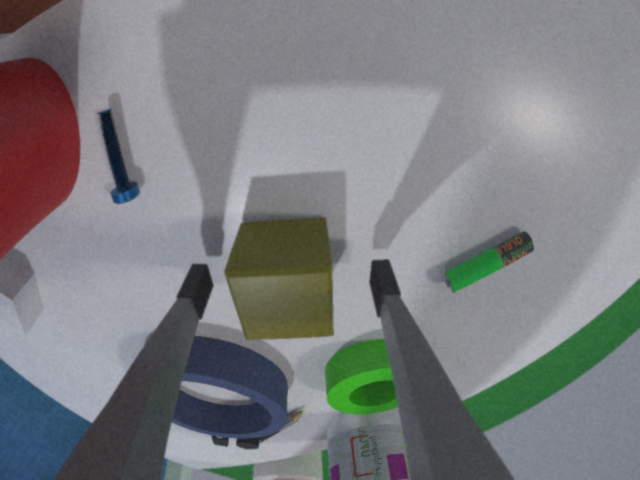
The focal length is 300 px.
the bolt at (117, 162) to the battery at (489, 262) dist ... 15.1 cm
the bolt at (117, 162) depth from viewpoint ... 8.5 cm
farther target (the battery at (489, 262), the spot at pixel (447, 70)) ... the battery at (489, 262)
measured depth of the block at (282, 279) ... 8.4 cm
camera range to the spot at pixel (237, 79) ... 8.1 cm
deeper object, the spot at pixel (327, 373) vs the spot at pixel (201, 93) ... the spot at pixel (327, 373)
